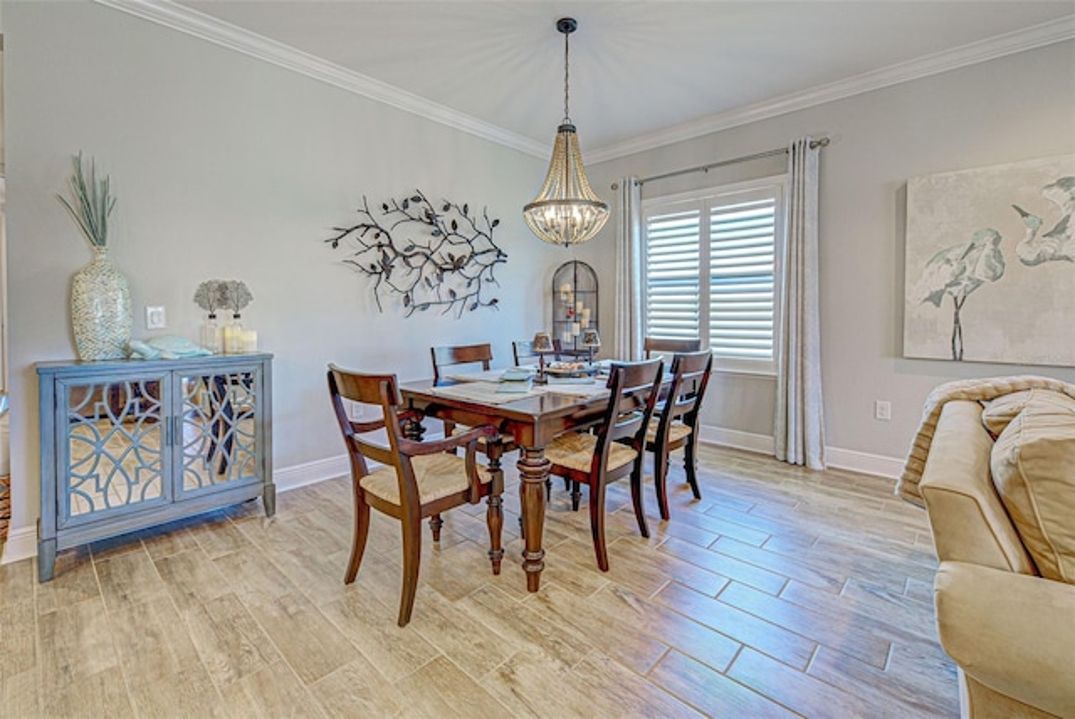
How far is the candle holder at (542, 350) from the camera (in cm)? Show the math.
Edges: (538, 332), (546, 381)
Real size ≈ 26.4 cm
Apparent size = √((546 − 538)² + (381 − 332)²) = 50 px
Focal length ≈ 500 px
Distance from the camera = focal length × real size / apparent size = 500 × 26.4 / 50 = 264.0 cm
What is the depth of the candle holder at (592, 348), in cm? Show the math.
Edges: (588, 328), (593, 363)
Real size ≈ 19.8 cm
Apparent size = √((593 − 588)² + (363 − 328)²) = 35 px
Distance from the camera = focal length × real size / apparent size = 500 × 19.8 / 35 = 282.9 cm
